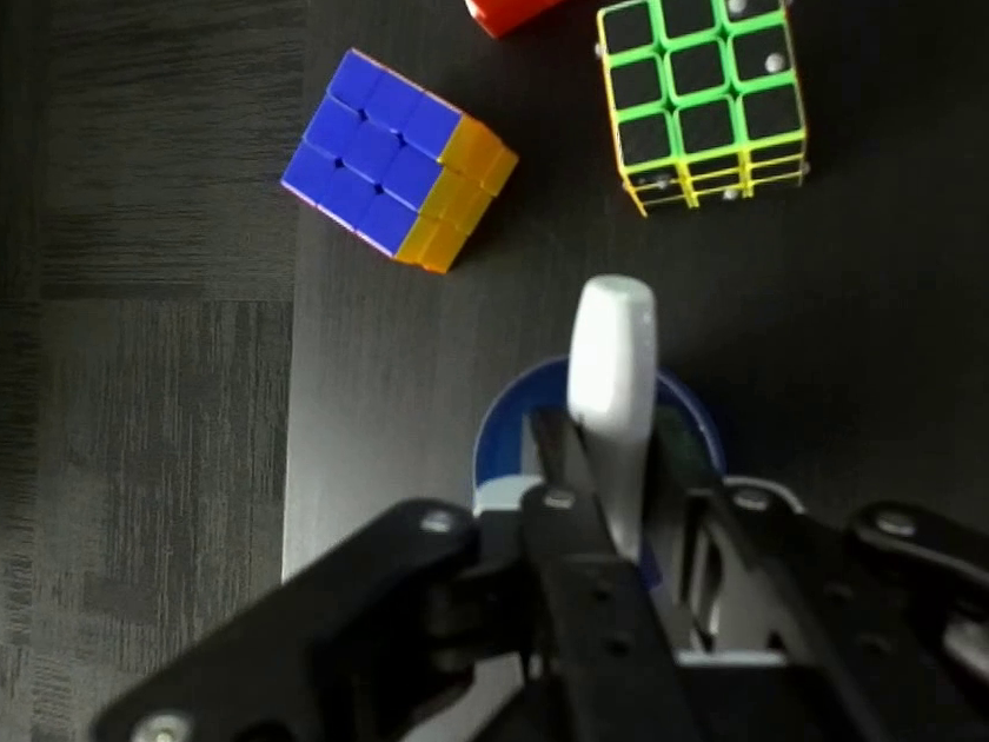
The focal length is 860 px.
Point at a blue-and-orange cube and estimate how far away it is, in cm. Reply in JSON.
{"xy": [402, 166], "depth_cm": 32.1}
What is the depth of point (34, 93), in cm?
166.6
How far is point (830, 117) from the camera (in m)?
0.316
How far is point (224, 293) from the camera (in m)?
1.497
